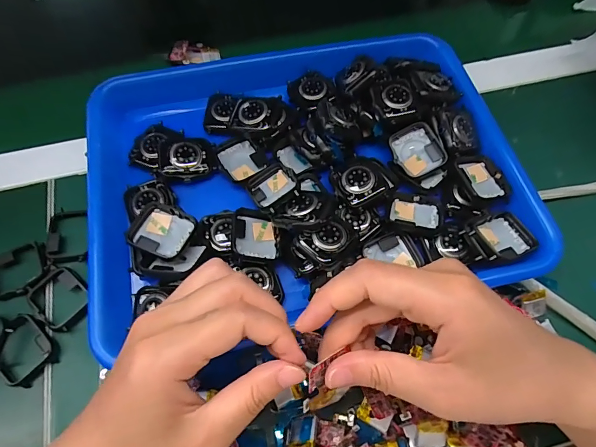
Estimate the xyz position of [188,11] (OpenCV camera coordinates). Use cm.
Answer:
(-29.9, -57.6, 102.6)

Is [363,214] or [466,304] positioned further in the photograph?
[363,214]

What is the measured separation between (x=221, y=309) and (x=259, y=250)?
10.3 cm

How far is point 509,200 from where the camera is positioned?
0.29 meters

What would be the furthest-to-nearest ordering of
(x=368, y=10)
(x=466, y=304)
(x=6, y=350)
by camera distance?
(x=368, y=10) > (x=6, y=350) > (x=466, y=304)

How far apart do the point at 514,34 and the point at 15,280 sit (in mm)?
1089

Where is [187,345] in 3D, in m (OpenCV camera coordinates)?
(-0.046, 0.051, 0.158)

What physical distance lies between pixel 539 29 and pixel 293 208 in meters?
0.92

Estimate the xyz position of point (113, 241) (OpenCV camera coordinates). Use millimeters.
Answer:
(-134, 13, 274)

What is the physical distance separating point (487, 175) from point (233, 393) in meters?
0.25

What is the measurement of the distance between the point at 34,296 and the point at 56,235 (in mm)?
51

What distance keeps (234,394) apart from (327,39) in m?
2.22

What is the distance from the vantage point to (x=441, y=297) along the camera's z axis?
0.526ft

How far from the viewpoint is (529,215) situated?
281 mm

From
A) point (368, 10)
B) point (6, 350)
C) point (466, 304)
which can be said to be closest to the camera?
point (466, 304)

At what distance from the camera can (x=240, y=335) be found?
16.7 centimetres

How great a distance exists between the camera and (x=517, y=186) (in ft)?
0.95

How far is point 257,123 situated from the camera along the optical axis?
1.009 ft

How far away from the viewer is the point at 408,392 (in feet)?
0.56

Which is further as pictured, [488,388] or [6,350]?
[6,350]

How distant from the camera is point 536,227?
276mm

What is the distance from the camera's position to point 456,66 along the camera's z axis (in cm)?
34.5

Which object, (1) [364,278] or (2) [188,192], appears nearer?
(1) [364,278]
